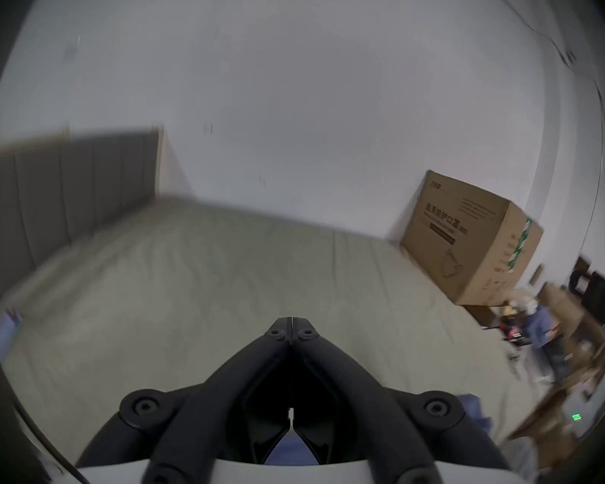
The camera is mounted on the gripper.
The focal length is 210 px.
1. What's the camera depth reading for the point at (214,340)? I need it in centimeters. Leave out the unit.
39.3
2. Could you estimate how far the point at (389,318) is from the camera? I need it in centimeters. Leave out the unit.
60.8
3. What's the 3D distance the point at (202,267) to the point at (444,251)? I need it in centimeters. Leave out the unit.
105.8
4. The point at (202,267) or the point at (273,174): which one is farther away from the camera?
point at (273,174)
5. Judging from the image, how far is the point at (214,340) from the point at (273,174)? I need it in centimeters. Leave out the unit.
86.8
